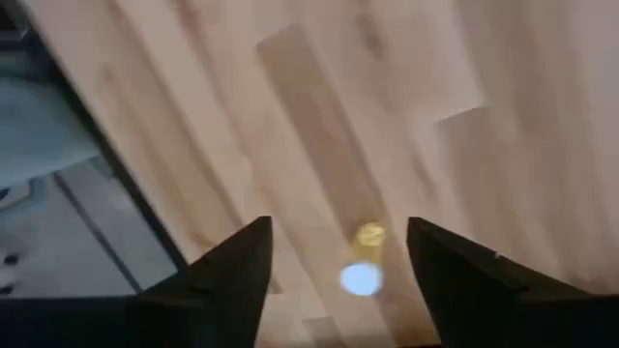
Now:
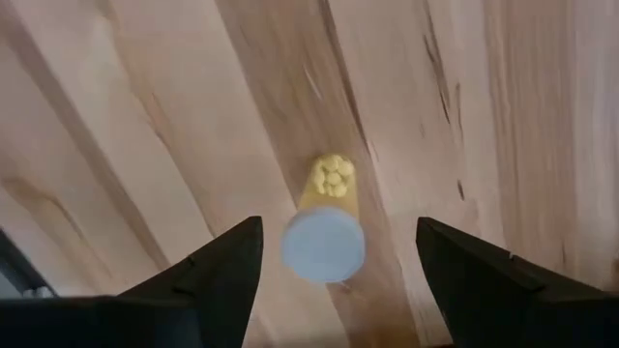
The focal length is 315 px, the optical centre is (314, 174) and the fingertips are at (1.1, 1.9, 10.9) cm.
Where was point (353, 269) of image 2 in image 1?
[381, 287]
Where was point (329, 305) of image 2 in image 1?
[376, 312]
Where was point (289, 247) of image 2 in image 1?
[347, 276]
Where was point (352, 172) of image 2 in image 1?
[381, 232]
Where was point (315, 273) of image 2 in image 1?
[361, 289]
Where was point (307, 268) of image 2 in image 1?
[356, 286]
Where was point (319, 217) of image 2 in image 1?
[361, 260]
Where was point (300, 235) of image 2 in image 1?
[352, 268]
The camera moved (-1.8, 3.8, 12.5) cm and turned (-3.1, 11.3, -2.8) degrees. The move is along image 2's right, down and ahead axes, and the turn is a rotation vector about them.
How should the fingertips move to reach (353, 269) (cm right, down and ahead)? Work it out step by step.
Match in image 1: (381, 287)
Lens distortion: small
Corrected for the turn = (381, 287) rotated by (3.1, -11.3, 2.8) degrees = (312, 268)
Parallax in x = 312 - 353 = -41 px
Pixels from centre = 312 - 314 = -2 px
Depth = (focal length × move right - pixels from centre × move ahead) / parallax = (315 × (-1.8) - (-2) × 12.5) / (-41) = (-567 - (-25)) / (-41) = -542 / (-41) = 13.2 cm
Right of the camera = (x - centre x) × depth / focal length = (353 - 314) × 13.2 / 315 = 1.6 cm
Down from the camera = (y - centre y) × depth / focal length = (269 - 174) × 13.2 / 315 = 4.0 cm
From the fingertips = (right, down, depth) - fingertips = (1.6, 4.0, 13.2) - (1.1, 1.9, 10.9) = (0.5, 2.1, 2.3) cm
Between the fingers? no
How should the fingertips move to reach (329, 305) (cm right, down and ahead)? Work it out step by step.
Match in image 1: (376, 312)
Lens distortion: small
Corrected for the turn = (376, 312) rotated by (3.1, -11.3, 2.8) degrees = (306, 291)
Parallax in x = 306 - 329 = -23 px
Pixels from centre = 306 - 314 = -8 px
Depth = (focal length × move right - pixels from centre × move ahead) / parallax = (315 × (-1.8) - (-8) × 12.5) / (-23) = (-567 - (-100)) / (-23) = -467 / (-23) = 20.3 cm
Right of the camera = (x - centre x) × depth / focal length = (329 - 314) × 20.3 / 315 = 1.0 cm
Down from the camera = (y - centre y) × depth / focal length = (305 - 174) × 20.3 / 315 = 8.4 cm
From the fingertips = (right, down, depth) - fingertips = (1.0, 8.4, 20.3) - (1.1, 1.9, 10.9) = (-0.1, 6.5, 9.4) cm
Between the fingers? no
